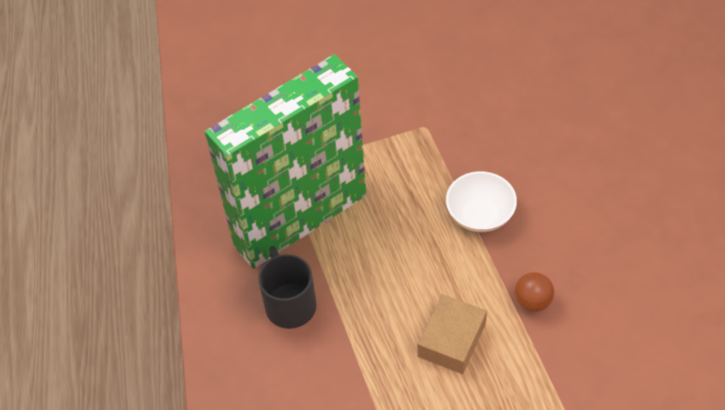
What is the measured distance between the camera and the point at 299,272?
1681 millimetres

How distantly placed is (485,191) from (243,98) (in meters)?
0.44

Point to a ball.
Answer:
[534, 291]

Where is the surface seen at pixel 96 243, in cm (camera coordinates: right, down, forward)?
(-61.5, 9.0, 267.6)

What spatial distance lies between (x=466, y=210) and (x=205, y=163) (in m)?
0.42

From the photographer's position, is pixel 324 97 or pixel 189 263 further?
pixel 189 263

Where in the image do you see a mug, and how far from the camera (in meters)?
(287, 284), 1.716 meters

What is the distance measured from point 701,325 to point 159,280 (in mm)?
1344

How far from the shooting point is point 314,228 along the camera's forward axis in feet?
5.81

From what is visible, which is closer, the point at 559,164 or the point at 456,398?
the point at 456,398

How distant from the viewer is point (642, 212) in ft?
5.79

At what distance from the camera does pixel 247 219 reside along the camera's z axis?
1.64m

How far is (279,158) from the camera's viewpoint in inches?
62.47

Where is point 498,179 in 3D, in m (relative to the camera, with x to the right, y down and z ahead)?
(0.208, -0.038, 1.770)

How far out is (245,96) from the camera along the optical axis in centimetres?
193.3

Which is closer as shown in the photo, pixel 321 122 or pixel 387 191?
pixel 321 122

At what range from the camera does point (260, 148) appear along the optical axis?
60.69 inches

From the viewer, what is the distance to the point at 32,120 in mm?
2895

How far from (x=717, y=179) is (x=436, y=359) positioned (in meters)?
0.54
